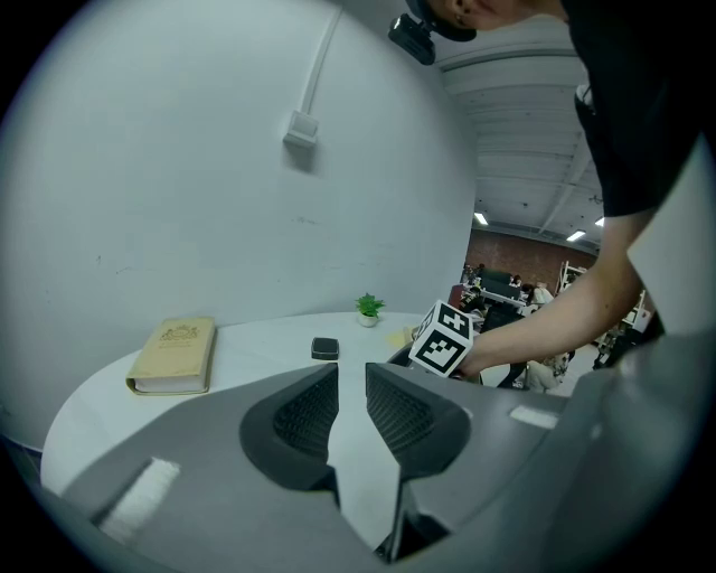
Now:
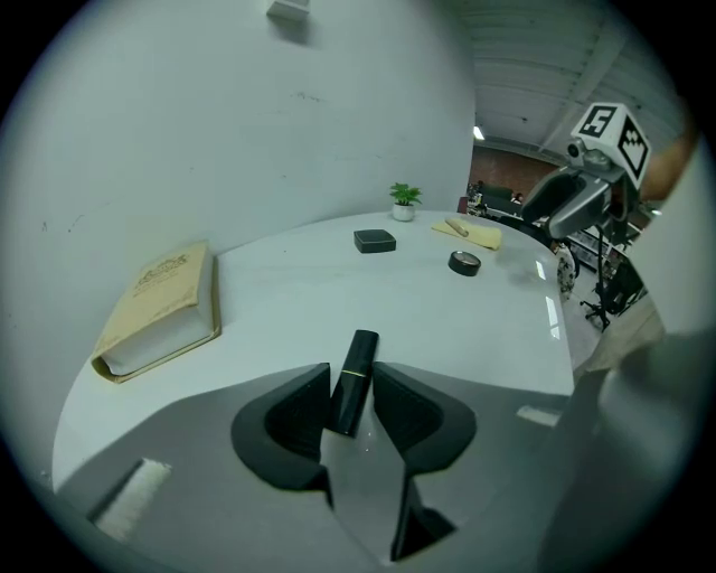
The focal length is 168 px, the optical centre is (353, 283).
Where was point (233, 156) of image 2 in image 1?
[243, 262]
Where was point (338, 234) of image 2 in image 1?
[306, 333]
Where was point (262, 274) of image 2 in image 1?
[242, 357]
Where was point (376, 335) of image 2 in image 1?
hidden
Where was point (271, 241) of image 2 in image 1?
[259, 326]
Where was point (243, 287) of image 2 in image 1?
[229, 363]
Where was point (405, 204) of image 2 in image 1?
[367, 315]
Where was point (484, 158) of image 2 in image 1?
[488, 241]
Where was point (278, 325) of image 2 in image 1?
hidden
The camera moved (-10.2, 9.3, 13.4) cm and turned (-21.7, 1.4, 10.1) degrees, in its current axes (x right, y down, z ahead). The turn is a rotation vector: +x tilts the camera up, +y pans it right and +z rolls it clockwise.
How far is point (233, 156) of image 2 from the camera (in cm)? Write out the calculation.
Match in image 1: (243, 262)
Lens distortion: too large to triangulate
Depth by eye ≈ 23.4 cm
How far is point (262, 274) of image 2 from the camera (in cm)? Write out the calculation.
Match in image 1: (242, 357)
Lens distortion: too large to triangulate
Depth by eye ≈ 23.3 cm
